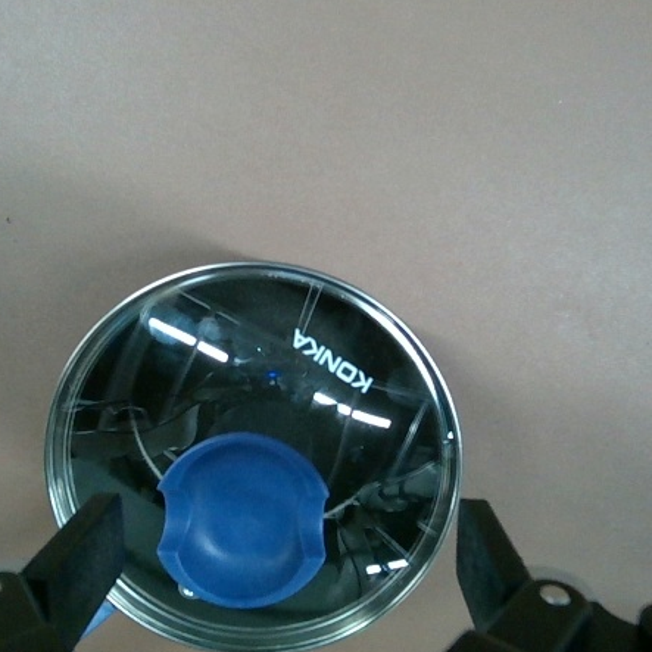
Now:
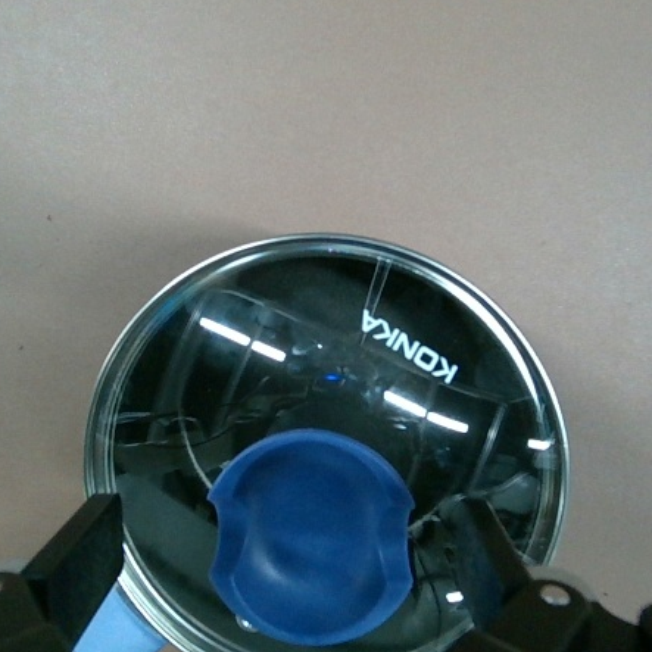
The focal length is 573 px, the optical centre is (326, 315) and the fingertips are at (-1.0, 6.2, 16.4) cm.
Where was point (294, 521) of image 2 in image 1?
[231, 507]
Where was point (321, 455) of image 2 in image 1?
[254, 454]
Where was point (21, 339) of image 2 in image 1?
out of view
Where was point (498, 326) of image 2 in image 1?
[410, 347]
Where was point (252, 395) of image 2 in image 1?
[197, 388]
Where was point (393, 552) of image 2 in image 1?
[311, 533]
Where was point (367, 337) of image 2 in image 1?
[297, 353]
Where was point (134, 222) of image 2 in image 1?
[90, 228]
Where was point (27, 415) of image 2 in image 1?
out of view
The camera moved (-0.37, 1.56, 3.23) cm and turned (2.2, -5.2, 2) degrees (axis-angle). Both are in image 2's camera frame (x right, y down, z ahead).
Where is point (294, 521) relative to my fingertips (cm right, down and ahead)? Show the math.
Same point in image 1: (231, 507)
Lens distortion: small, but the point shifts too little to triangulate reliably
Depth by eye ≈ 15.9 cm
Right of the camera = (x − centre x) × depth ÷ focal length = (294 − 326) × 15.9 ÷ 573 = -0.9 cm
Down from the camera = (y − centre y) × depth ÷ focal length = (521 − 315) × 15.9 ÷ 573 = 5.7 cm
Offset = (right, down, depth) − fingertips = (-0.9, 5.7, 15.9) − (-1.0, 6.2, 16.4) = (0.1, -0.5, -0.5) cm
Would closing now pinch that exact spot? yes
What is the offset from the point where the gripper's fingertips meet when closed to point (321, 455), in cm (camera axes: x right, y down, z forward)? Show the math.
Same point in image 1: (254, 454)
Lens distortion: small
With the camera's turn undone = (254, 454) rotated by (-2.2, 5.2, -2) degrees = (311, 478)
Disparity in y = 478 − 455 = 23 px
Pixels from centre = 478 − 315 = 163 px
Depth = (focal length × move down − pixels from centre × move ahead) ÷ disparity = (573 × 1.56 − 163 × 3.23) ÷ 23 = (893.88 − 526.49) ÷ 23 = 367.39 ÷ 23 = 16.0 cm
Right of the camera = (x − centre x) × depth ÷ focal length = (321 − 326) × 16.0 ÷ 573 = -0.1 cm
Down from the camera = (y − centre y) × depth ÷ focal length = (455 − 315) × 16.0 ÷ 573 = 3.9 cm
Offset = (right, down, depth) − fingertips = (-0.1, 3.9, 16.0) − (-1.0, 6.2, 16.4) = (0.9, -2.3, -0.4) cm
Would closing now pinch that exact spot? no
